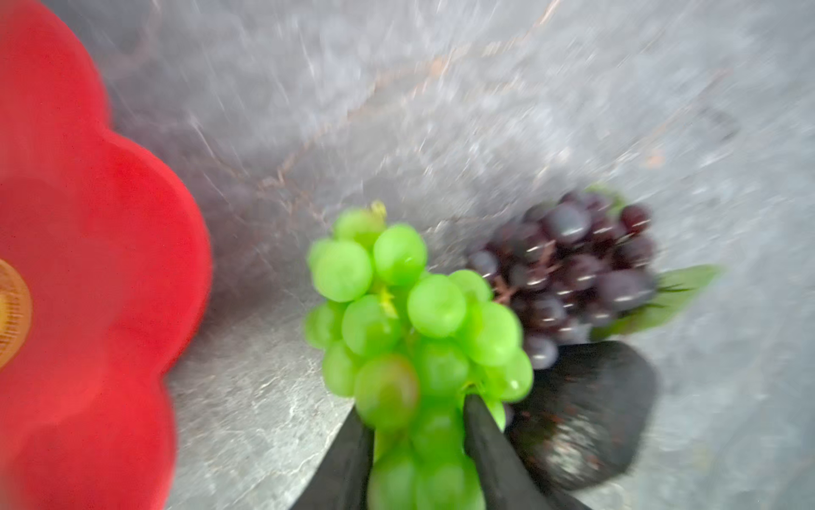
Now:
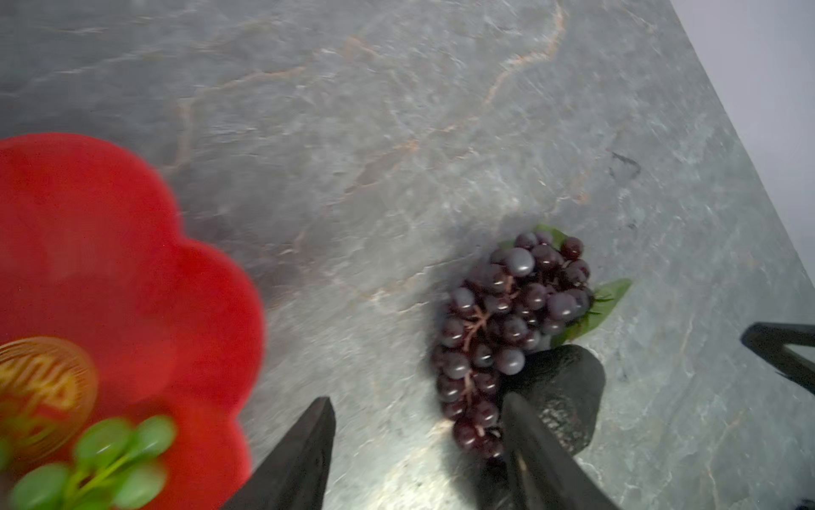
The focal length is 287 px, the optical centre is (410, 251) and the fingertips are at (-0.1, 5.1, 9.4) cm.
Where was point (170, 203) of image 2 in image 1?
[94, 87]
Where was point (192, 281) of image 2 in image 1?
[126, 194]
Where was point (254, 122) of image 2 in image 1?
[240, 14]
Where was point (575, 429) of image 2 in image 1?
[612, 450]
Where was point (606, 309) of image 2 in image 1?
[676, 301]
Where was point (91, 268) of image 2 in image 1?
[28, 171]
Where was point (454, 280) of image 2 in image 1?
[474, 242]
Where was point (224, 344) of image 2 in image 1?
[161, 281]
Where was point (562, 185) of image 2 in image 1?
[629, 141]
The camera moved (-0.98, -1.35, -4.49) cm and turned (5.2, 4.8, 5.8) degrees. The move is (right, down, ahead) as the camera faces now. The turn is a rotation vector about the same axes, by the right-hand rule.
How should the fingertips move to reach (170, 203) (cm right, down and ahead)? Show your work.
Same point in image 1: (94, 87)
Lens distortion: small
With the camera's turn undone = (94, 87) rotated by (-5.2, -4.8, -5.8) degrees = (36, 140)
Parallax in x = 36 - 170 = -134 px
Pixels from centre = 36 - 410 = -374 px
Depth = (focal length * move right - pixels from centre * move ahead) / parallax = (287 * (-0.98) - (-374) * (-4.49)) / (-134) = (-281.26 - 1679.26) / (-134) = -1960.52 / (-134) = 14.6 cm
Right of the camera ~ -12.3 cm
Down from the camera ~ -2.3 cm
Offset = (right, down, depth) - fingertips = (-12.3, -2.3, 14.6) - (-0.1, 5.1, 9.4) = (-12.2, -7.4, 5.2) cm
Between the fingers? no
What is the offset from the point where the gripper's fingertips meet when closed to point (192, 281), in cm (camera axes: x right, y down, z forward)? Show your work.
Same point in image 1: (126, 194)
Lens distortion: small
With the camera's turn undone = (126, 194) rotated by (-5.2, -4.8, -5.8) degrees = (74, 249)
Parallax in x = 74 - 192 = -118 px
Pixels from centre = 74 - 410 = -336 px
Depth = (focal length * move right - pixels from centre * move ahead) / parallax = (287 * (-0.98) - (-336) * (-4.49)) / (-118) = (-281.26 - 1508.64) / (-118) = -1789.9 / (-118) = 15.2 cm
Right of the camera = (x - centre x) * depth / focal length = (192 - 410) * 15.2 / 287 = -11.5 cm
Down from the camera = (y - centre y) * depth / focal length = (281 - 251) * 15.2 / 287 = 1.6 cm
Offset = (right, down, depth) - fingertips = (-11.5, 1.6, 15.2) - (-0.1, 5.1, 9.4) = (-11.4, -3.5, 5.8) cm
Between the fingers? no
